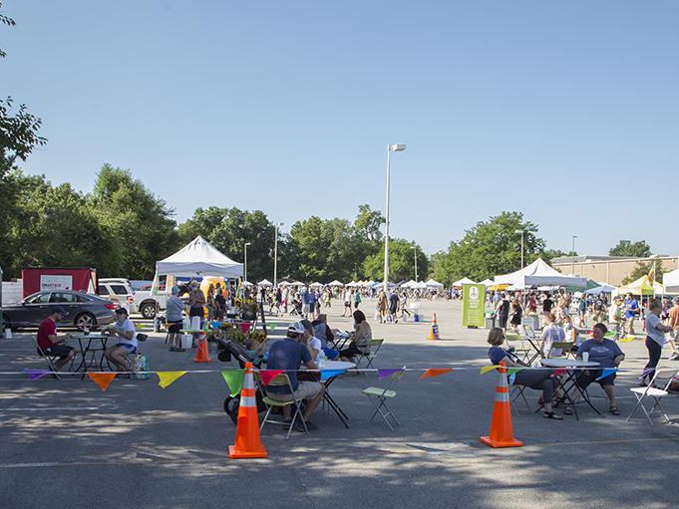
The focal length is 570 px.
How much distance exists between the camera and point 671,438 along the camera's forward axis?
6.83 meters

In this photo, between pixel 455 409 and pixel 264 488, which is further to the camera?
pixel 455 409

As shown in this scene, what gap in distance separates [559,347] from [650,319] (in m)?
1.68

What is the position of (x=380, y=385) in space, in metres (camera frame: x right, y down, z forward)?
(0.76, 2.44, 10.52)

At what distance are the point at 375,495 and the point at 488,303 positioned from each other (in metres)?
49.1

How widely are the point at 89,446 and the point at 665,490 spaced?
5.80 m

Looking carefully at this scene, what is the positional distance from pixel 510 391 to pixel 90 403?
6.65 metres

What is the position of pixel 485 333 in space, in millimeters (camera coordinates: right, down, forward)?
(5713, 3092, 22105)

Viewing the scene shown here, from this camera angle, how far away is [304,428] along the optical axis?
278 inches

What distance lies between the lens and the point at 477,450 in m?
6.23

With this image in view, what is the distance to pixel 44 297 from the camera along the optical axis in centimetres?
2040

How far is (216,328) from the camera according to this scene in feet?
49.4

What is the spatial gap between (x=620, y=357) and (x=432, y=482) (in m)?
4.62

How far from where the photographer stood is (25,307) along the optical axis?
20007 mm

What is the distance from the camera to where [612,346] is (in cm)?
850

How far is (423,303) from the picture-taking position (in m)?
64.5

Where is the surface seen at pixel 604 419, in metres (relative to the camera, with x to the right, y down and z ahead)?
(3.72, 2.32, 7.84)

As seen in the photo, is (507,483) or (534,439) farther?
(534,439)

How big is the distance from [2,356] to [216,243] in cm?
6711

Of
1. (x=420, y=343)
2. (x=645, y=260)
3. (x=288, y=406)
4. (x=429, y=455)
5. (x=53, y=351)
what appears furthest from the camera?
(x=645, y=260)

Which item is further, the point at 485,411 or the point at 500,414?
the point at 485,411

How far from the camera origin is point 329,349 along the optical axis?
1105cm

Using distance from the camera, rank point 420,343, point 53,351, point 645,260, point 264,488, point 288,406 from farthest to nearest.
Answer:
point 645,260 → point 420,343 → point 53,351 → point 288,406 → point 264,488
